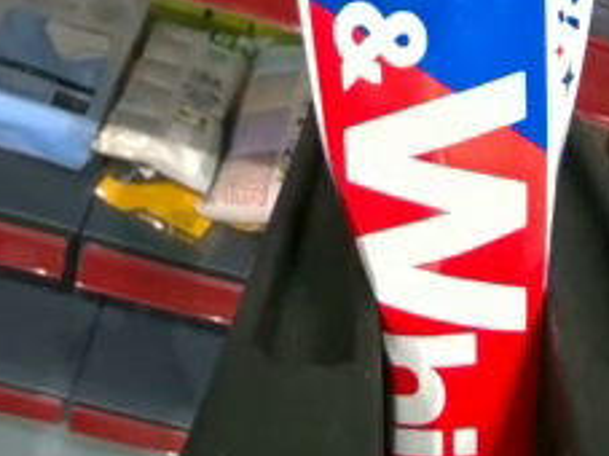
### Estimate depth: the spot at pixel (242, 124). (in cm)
76.8

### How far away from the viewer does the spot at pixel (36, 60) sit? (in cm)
74.1

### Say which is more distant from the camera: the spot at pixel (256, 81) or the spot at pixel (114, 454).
spot at pixel (114, 454)

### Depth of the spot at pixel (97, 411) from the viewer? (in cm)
107.3

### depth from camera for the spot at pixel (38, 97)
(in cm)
73.0

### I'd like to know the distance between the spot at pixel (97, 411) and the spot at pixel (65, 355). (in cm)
7.6

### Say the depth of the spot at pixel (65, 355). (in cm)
108.0

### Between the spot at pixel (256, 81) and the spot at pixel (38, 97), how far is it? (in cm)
18.6

